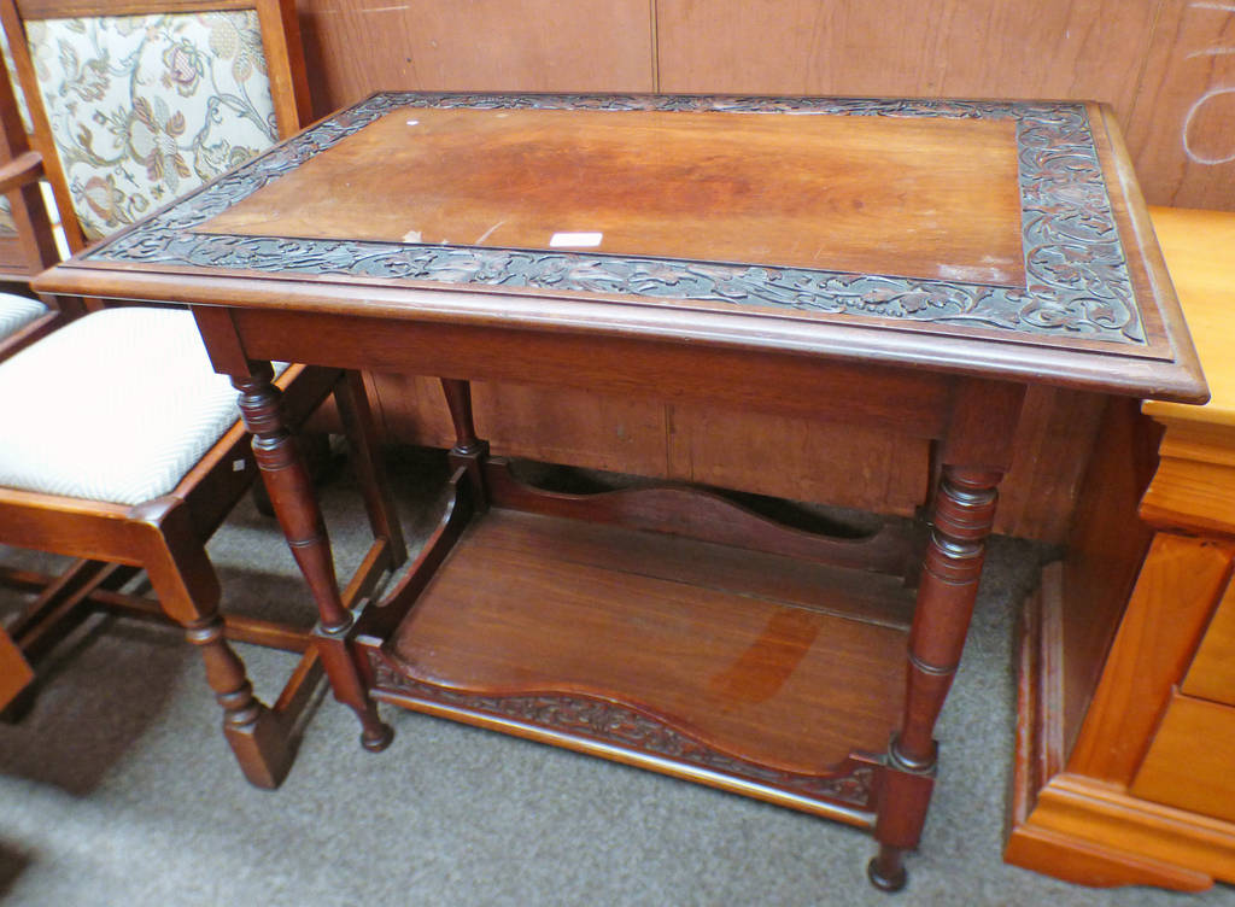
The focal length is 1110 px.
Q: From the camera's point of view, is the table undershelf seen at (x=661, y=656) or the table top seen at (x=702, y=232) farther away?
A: The table undershelf
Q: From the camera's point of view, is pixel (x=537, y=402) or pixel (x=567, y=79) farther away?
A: Pixel (x=537, y=402)
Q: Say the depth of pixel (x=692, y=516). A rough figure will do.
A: 4 feet
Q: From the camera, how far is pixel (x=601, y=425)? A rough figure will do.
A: 5 feet
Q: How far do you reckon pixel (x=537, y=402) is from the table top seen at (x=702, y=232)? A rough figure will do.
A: 2 feet
